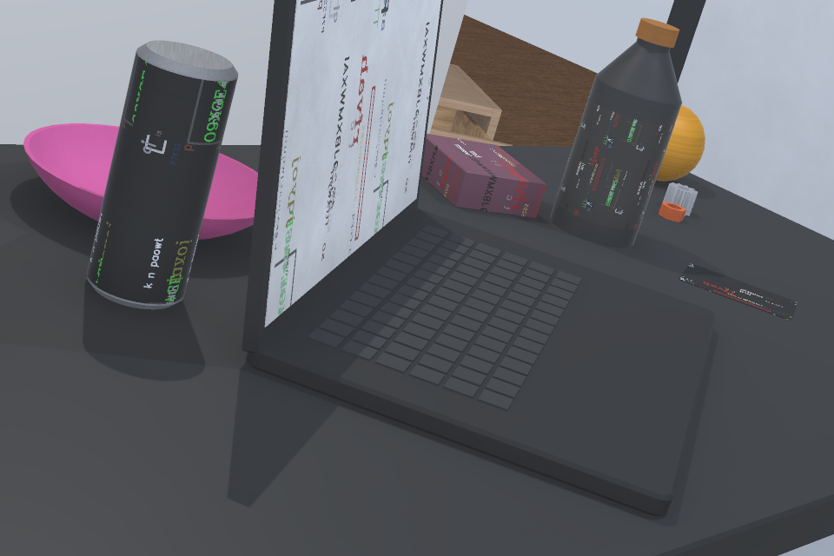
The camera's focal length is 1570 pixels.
Q: What depth would a depth sensor at the camera report for the card at (738, 291) (centimeters)?
A: Close to 116.8cm.
Q: Which is nearer in depth, the bottle at (621, 142) or the gear at (681, 196)?
A: The bottle is nearer.
Q: Kindly provide the distance between the can at (161, 174) and the spot at pixel (781, 63). I need it in centimeters.
A: The distance is about 86.7cm.
Q: which is nearer, the spot at pixel (781, 63) or the can at (161, 174)
A: Closer: the can at (161, 174)
Q: The spot at pixel (456, 70) farther than the spot at pixel (638, 528) by (centimeters)?
A: About 177.6cm.
